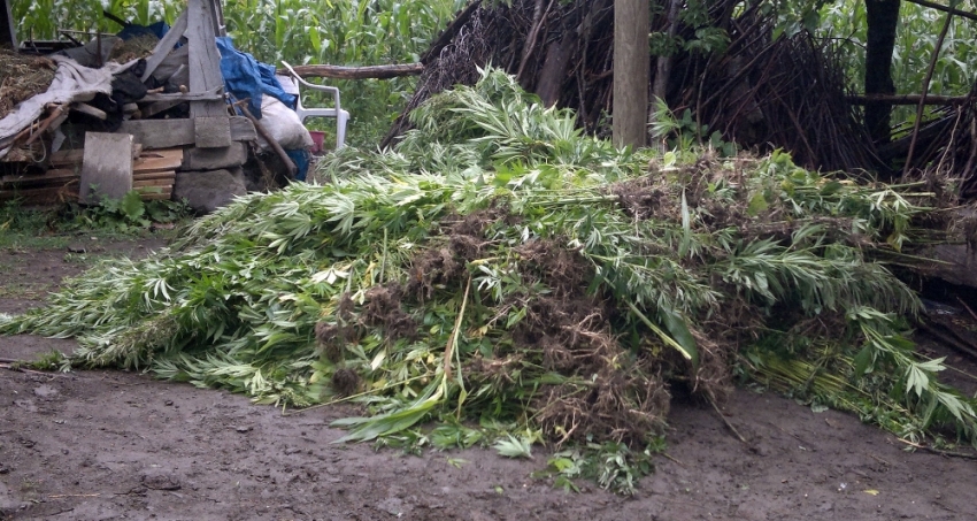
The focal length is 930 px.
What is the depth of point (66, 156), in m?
8.281
